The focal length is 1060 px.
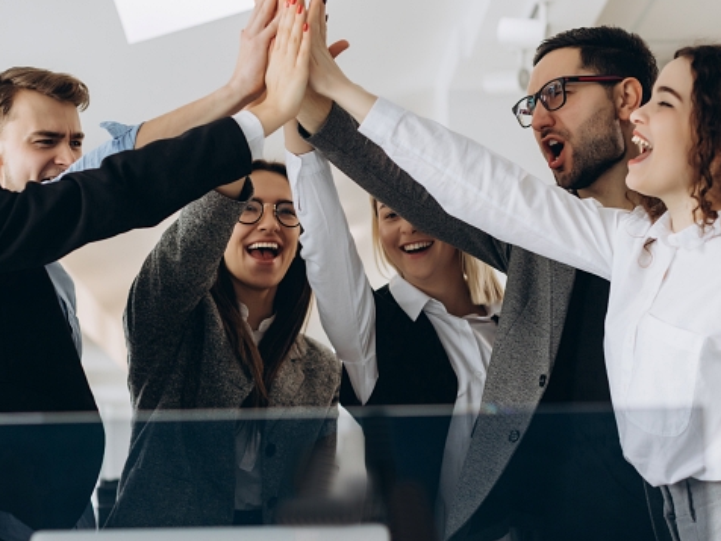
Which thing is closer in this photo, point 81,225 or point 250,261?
point 81,225

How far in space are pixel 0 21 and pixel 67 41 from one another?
0.91 ft

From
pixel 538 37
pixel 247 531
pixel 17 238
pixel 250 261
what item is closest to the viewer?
pixel 247 531

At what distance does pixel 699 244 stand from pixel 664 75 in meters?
0.30

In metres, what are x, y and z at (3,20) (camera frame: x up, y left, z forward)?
(0.84, 1.20, 3.59)

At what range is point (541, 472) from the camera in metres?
1.05

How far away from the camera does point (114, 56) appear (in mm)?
3969

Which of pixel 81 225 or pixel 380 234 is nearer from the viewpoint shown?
pixel 81 225

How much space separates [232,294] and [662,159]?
640mm

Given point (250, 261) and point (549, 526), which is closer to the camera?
point (549, 526)

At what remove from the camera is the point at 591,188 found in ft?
6.03

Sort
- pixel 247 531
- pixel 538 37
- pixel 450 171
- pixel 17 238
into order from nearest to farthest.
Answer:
pixel 247 531 → pixel 17 238 → pixel 450 171 → pixel 538 37

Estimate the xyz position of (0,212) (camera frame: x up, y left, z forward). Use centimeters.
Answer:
(6, 39, 114)

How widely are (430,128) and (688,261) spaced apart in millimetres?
375

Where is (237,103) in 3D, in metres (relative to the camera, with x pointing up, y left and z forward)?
(0.23, 0.17, 1.49)

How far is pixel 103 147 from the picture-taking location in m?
1.46

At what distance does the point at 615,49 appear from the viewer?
1899mm

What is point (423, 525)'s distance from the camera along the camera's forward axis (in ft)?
3.25

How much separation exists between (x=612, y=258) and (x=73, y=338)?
665 millimetres

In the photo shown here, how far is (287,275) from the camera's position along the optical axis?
1716 millimetres

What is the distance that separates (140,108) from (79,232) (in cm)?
339

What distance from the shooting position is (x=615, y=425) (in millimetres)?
1075

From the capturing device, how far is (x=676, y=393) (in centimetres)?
109
